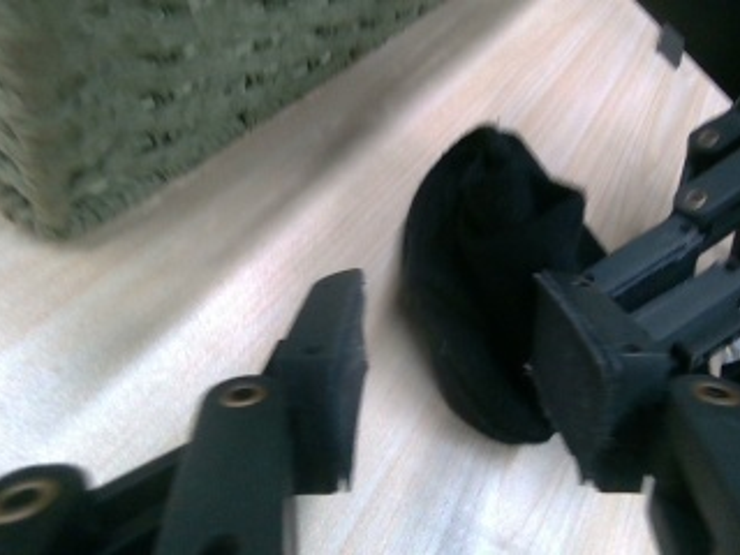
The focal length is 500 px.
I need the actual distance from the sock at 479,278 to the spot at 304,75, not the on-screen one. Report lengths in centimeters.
8.8
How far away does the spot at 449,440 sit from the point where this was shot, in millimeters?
138
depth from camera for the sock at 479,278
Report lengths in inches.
4.3
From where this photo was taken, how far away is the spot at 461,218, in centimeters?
11.0
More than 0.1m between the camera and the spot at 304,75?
Yep.
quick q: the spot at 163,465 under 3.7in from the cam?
Yep.
